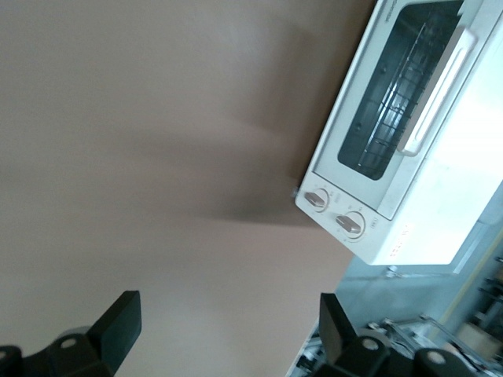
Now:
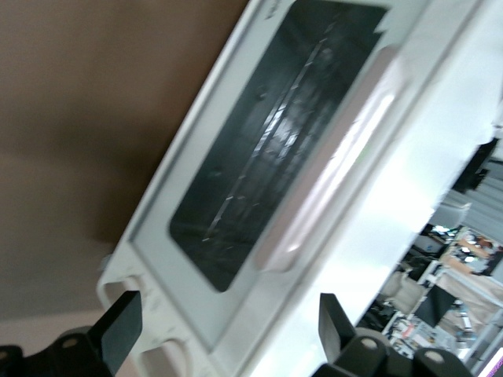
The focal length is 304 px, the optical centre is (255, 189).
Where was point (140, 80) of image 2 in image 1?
[312, 76]
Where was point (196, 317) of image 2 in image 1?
[364, 196]
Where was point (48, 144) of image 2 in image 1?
[272, 119]
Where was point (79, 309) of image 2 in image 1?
[281, 223]
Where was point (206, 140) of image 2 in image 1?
[354, 103]
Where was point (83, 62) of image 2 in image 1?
[287, 73]
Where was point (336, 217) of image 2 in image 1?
[442, 120]
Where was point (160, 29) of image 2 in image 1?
[321, 45]
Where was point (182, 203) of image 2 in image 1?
[344, 141]
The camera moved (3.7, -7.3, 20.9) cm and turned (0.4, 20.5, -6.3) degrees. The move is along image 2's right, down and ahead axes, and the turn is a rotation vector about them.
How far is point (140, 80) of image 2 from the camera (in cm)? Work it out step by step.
Same point in image 1: (312, 76)
Lens distortion: small
Corrected for the turn = (312, 76) rotated by (-0.4, -20.5, 6.3) degrees = (214, 80)
Shift in x = 214 − 140 = 74 px
Pixels from centre = 214 − 255 = -41 px
Depth = (focal length × move right − pixels from centre × move ahead) ÷ shift = (304 × 3.7 − (-41) × 20.9) ÷ 74 = (1124.8 − (-856.9)) ÷ 74 = 1981.7 ÷ 74 = 26.8 cm
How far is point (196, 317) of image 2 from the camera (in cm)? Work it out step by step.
Same point in image 1: (364, 196)
Lens distortion: small
Corrected for the turn = (364, 196) rotated by (-0.4, -20.5, 6.3) degrees = (250, 203)
Shift in y = 203 − 317 = -114 px
Pixels from centre = 203 − 189 = 14 px
Depth = (focal length × move down − pixels from centre × move ahead) ÷ shift = (304 × (-7.3) − 14 × 20.9) ÷ (-114) = (-2219.2 − 292.6) ÷ (-114) = -2511.8 ÷ (-114) = 22.0 cm
